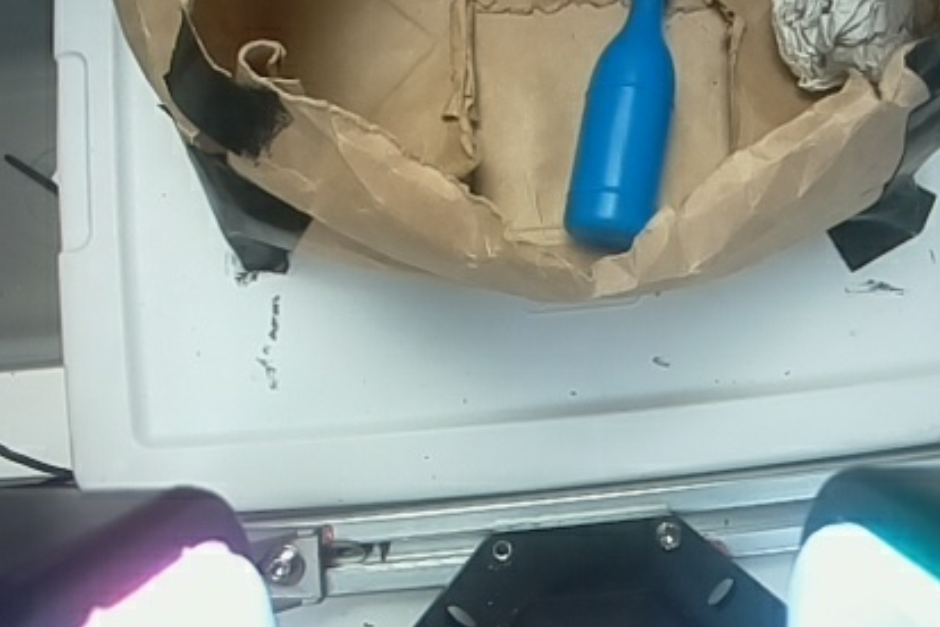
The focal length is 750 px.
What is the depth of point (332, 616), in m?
0.285
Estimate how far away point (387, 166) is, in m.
0.168
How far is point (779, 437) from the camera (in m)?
0.289
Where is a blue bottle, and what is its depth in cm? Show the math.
Position in the image: (614, 194)
Endpoints: (586, 99), (671, 114)
Size in the image = √((671 − 586)² + (114 − 99)²) = 86 px
Real size ≈ 3.2 cm
Distance from the camera = focal length × real size ÷ size in the image = 750 × 3.2 ÷ 86 = 27.9 cm
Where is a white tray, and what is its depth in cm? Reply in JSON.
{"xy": [332, 382], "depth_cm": 29.3}
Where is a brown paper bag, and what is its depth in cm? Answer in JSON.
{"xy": [337, 26], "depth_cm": 30.3}
